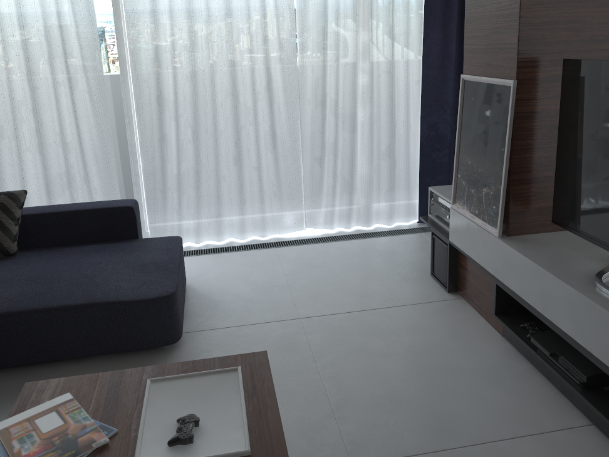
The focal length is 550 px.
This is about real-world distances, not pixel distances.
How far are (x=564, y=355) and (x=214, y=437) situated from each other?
1.38 meters

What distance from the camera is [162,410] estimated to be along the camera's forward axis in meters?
1.71

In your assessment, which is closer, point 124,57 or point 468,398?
point 468,398

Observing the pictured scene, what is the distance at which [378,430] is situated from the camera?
2110mm

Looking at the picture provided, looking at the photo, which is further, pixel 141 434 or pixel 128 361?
pixel 128 361

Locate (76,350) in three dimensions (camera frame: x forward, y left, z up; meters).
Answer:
(2.58, 1.04, -0.55)

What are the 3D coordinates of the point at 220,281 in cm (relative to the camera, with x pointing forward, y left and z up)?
(341, 51, -32)

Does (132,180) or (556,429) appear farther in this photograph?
(132,180)

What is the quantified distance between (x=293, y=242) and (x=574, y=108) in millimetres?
2264

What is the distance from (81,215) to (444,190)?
2.13 meters

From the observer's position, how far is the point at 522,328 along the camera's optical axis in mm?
2495

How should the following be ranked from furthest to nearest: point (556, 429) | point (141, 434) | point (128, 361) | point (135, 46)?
point (135, 46) → point (128, 361) → point (556, 429) → point (141, 434)

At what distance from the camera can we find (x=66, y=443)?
158cm

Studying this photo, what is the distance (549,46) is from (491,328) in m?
1.35

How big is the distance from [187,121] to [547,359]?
2.65 meters

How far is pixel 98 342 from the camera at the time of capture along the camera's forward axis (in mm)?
2590

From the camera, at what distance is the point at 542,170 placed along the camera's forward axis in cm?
244

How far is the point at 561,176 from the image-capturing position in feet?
7.58

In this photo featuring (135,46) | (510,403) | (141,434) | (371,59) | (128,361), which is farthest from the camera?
(371,59)

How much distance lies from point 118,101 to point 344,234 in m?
1.86

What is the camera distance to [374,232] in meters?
4.12

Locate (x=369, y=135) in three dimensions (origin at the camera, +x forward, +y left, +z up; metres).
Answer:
(3.99, -0.47, 0.68)

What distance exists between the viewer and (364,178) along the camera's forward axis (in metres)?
4.10
